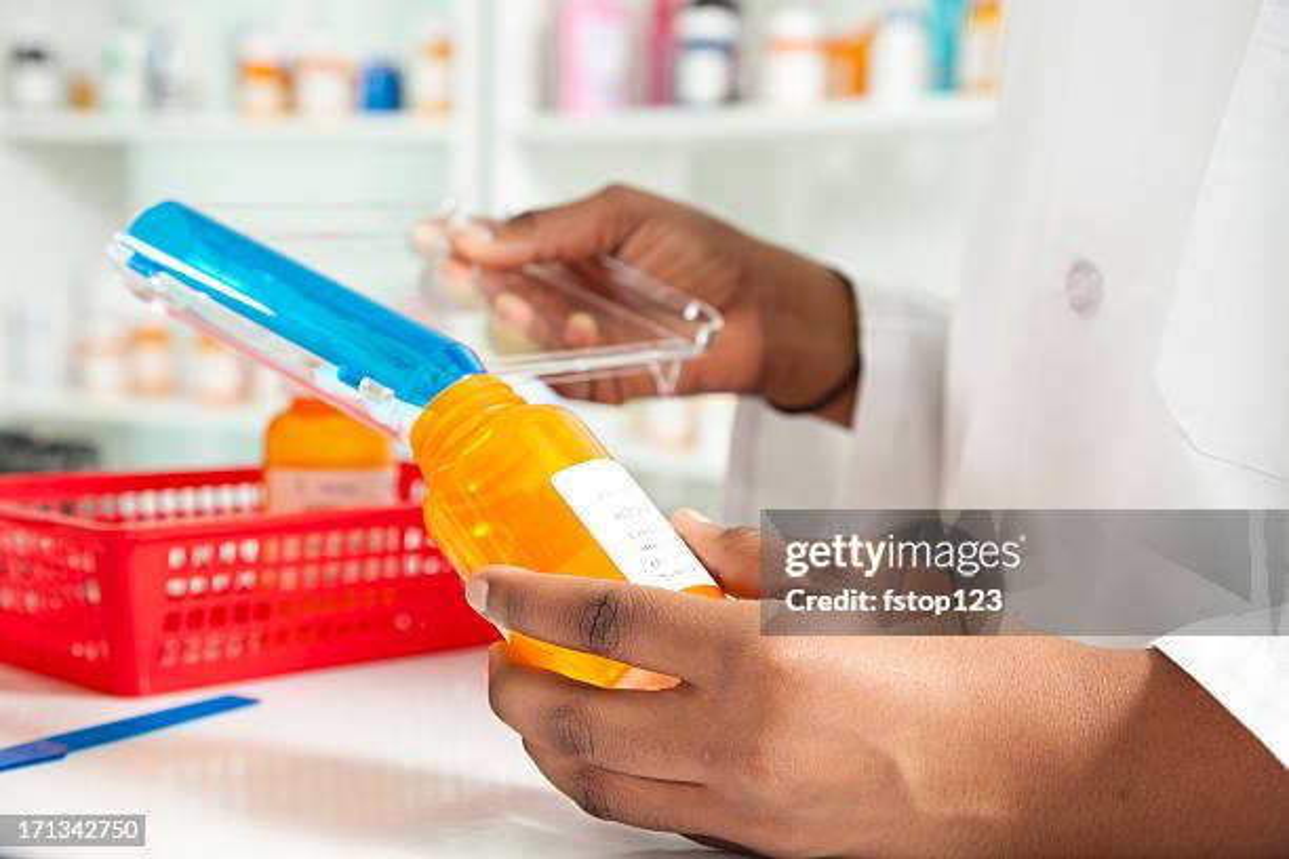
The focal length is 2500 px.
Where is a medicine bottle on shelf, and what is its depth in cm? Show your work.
Location: (325, 462)
Edge pixels: (264, 447), (397, 478)
Apparent size = √((397 − 264)² + (478 − 447)²) = 137 px
Physical size ≈ 5.3 cm
Distance from the camera = focal length × physical size ÷ apparent size = 2500 × 5.3 ÷ 137 = 96.7 cm
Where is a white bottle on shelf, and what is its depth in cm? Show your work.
Location: (123, 70)
Edge pixels: (121, 112), (127, 26)
Apparent size = √((127 − 121)² + (112 − 26)²) = 86 px
Physical size ≈ 7.8 cm
Distance from the camera = focal length × physical size ÷ apparent size = 2500 × 7.8 ÷ 86 = 226.7 cm
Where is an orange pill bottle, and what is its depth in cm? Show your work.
Location: (542, 506)
Edge pixels: (430, 405), (719, 596)
Apparent size = √((719 − 430)² + (596 − 405)²) = 346 px
Physical size ≈ 10.6 cm
Distance from the camera = focal length × physical size ÷ apparent size = 2500 × 10.6 ÷ 346 = 76.6 cm
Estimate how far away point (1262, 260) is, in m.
0.82
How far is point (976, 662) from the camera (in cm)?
74.4
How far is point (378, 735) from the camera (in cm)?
84.0
